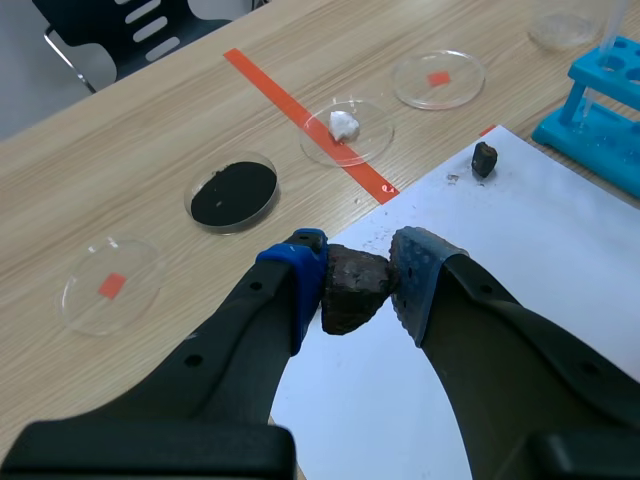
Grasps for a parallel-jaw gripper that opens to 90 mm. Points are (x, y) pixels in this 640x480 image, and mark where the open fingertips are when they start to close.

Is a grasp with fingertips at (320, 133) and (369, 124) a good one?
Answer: Yes

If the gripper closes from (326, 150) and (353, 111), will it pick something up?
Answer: Yes

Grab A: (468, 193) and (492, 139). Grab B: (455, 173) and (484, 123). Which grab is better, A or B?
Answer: A

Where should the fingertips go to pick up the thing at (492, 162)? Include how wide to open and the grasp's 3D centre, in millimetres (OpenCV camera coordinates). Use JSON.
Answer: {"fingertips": [[458, 162], [508, 170]], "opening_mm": 41, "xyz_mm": [133, -68, 327]}

